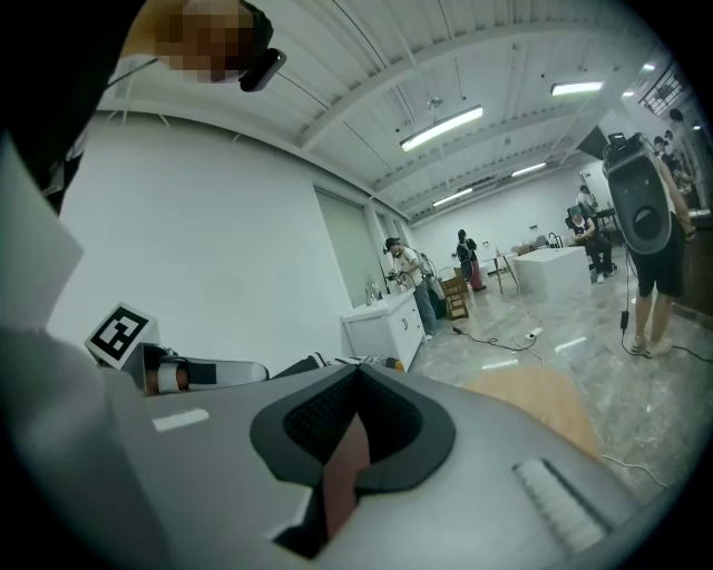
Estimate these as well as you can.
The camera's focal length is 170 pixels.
<question>What's the range from the camera to pixel (505, 292)?
[a] 2.6 meters [b] 3.9 meters</question>
<answer>a</answer>
<question>What's the range from the camera to pixel (283, 266)?
[a] 1.2 meters [b] 1.9 meters</question>
<answer>a</answer>
<question>What's the range from the camera to pixel (270, 212)?
[a] 0.6 meters [b] 0.8 meters [c] 1.3 meters [d] 1.9 meters</question>
<answer>c</answer>
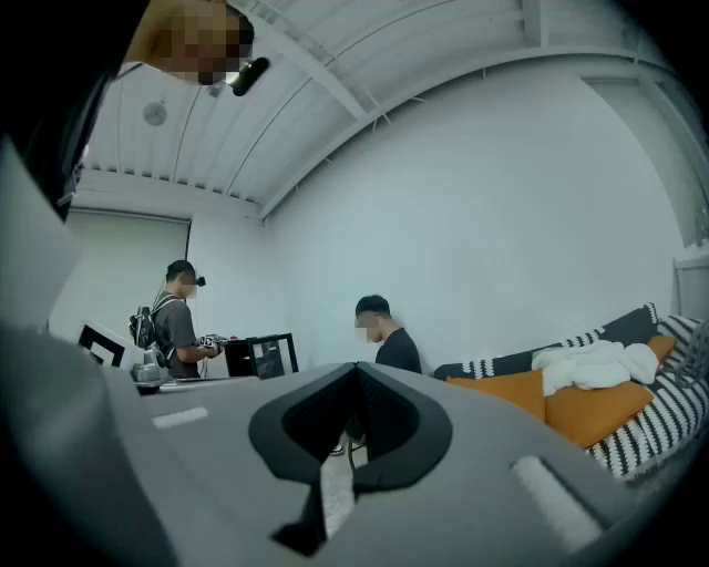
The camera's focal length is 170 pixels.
<question>What's the range from the camera to pixel (318, 166)?
[a] 4.4 meters [b] 2.7 meters [c] 1.7 meters</question>
<answer>c</answer>
<question>What's the range from the camera to pixel (277, 233)?
[a] 0.6 meters [b] 1.1 meters [c] 3.7 meters [d] 2.0 meters</question>
<answer>d</answer>
<question>What's the range from the camera to pixel (289, 274)?
[a] 1.8 meters [b] 3.4 meters</question>
<answer>a</answer>
